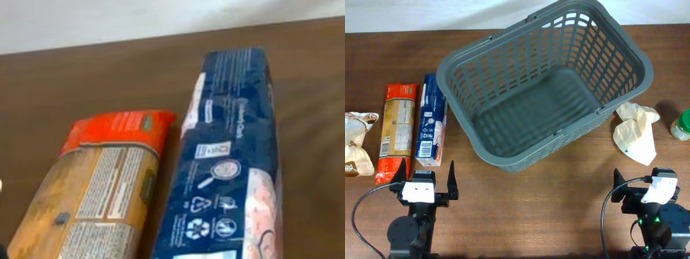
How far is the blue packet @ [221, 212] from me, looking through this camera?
25.0 centimeters
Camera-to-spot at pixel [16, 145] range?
50.0 centimeters
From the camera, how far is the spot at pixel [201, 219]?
24.9 centimeters
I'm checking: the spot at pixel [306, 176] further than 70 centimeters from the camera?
no
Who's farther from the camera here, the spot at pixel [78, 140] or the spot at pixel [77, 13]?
the spot at pixel [77, 13]
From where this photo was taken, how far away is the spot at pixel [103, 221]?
33.5 centimeters
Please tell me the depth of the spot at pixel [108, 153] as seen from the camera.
39.3 centimeters
